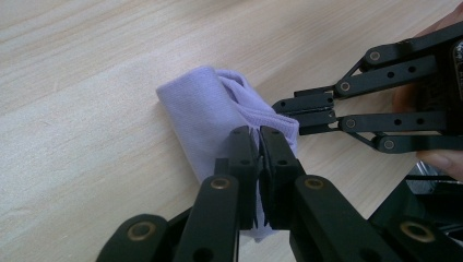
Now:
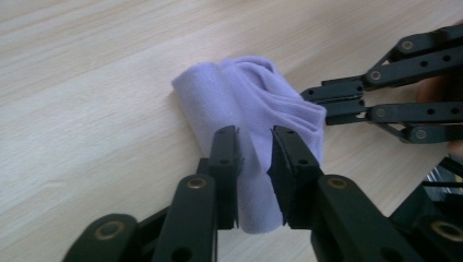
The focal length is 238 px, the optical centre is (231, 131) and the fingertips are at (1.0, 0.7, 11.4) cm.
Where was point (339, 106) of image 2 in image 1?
[311, 117]
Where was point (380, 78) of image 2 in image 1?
[349, 89]
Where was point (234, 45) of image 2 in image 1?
[204, 58]
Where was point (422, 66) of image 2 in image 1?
[389, 76]
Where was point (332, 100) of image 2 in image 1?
[305, 112]
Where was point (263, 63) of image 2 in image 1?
[233, 77]
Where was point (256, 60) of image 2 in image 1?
[226, 74]
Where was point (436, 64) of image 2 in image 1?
[402, 75]
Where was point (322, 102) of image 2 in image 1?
[296, 112]
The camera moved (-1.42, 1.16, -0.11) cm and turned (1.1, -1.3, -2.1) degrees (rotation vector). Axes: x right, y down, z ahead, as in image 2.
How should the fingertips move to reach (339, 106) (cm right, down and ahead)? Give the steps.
Match in image 1: (311, 117)
Lens distortion: small
Without the rotation = (311, 117) rotated by (-1.1, 1.3, 2.1) degrees = (317, 125)
Shift in x = 317 − 339 = -22 px
Pixels from centre = 317 − 231 = 86 px
Depth = (focal length × move right − pixels from centre × move ahead) ÷ shift = (238 × (-1.42) − 86 × (-0.11)) ÷ (-22) = (-337.96 − (-9.46)) ÷ (-22) = -328.5 ÷ (-22) = 14.9 cm
Right of the camera = (x − centre x) × depth ÷ focal length = (339 − 231) × 14.9 ÷ 238 = 6.8 cm
Down from the camera = (y − centre y) × depth ÷ focal length = (106 − 131) × 14.9 ÷ 238 = -1.6 cm
From the fingertips = (right, down, depth) − fingertips = (6.8, -1.6, 14.9) − (1.0, 0.7, 11.4) = (5.8, -2.3, 3.5) cm
Between the fingers? no
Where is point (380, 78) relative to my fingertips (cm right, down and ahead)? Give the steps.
Match in image 1: (349, 89)
Lens distortion: small
Without the rotation = (349, 89) rotated by (-1.1, 1.3, 2.1) degrees = (357, 98)
Shift in x = 357 − 380 = -23 px
Pixels from centre = 357 − 231 = 126 px
Depth = (focal length × move right − pixels from centre × move ahead) ÷ shift = (238 × (-1.42) − 126 × (-0.11)) ÷ (-23) = (-337.96 − (-13.86)) ÷ (-23) = -324.1 ÷ (-23) = 14.1 cm
Right of the camera = (x − centre x) × depth ÷ focal length = (380 − 231) × 14.1 ÷ 238 = 8.8 cm
Down from the camera = (y − centre y) × depth ÷ focal length = (78 − 131) × 14.1 ÷ 238 = -3.1 cm
From the fingertips = (right, down, depth) − fingertips = (8.8, -3.1, 14.1) − (1.0, 0.7, 11.4) = (7.8, -3.8, 2.7) cm
Between the fingers? no
